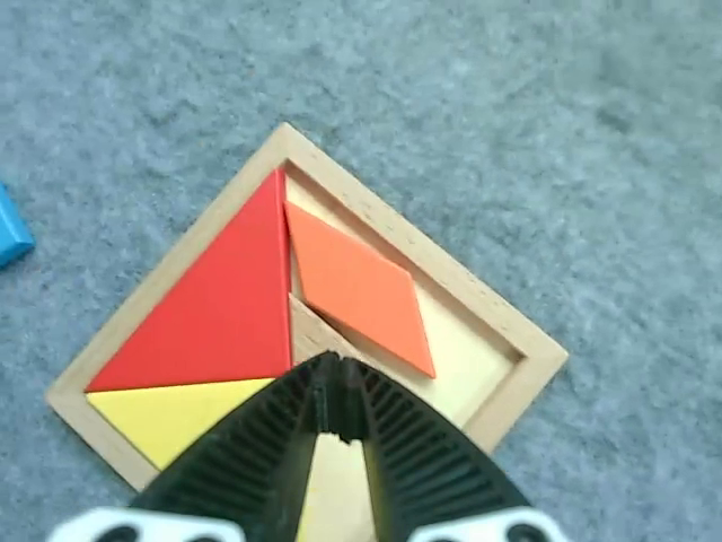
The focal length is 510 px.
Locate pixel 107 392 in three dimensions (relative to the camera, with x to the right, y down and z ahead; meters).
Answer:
(-0.086, 0.039, 0.165)

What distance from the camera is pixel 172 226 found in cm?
18.0

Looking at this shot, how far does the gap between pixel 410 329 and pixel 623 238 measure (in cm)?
7.7

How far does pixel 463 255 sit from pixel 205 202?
0.09m

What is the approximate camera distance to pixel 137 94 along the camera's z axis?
18.6 centimetres

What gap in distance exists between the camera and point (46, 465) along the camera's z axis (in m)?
0.17

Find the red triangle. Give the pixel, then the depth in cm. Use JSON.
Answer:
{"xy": [213, 322], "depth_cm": 16.5}

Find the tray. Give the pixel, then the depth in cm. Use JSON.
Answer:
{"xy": [422, 255], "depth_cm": 16.5}

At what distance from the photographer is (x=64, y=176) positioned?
18.5 cm

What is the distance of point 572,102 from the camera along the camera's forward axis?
0.18 meters

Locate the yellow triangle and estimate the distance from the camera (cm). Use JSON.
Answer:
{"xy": [168, 413], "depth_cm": 16.2}

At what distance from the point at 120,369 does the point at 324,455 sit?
72 mm

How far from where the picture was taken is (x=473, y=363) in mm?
164

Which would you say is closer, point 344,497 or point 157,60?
point 344,497

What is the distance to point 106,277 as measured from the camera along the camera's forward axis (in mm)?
179

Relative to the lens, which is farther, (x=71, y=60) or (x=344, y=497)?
(x=71, y=60)

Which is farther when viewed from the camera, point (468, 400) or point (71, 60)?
point (71, 60)

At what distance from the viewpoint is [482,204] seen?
174 millimetres

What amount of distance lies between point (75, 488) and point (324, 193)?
0.13 metres

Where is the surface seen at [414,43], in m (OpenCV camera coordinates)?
(0.014, -0.081, 0.182)
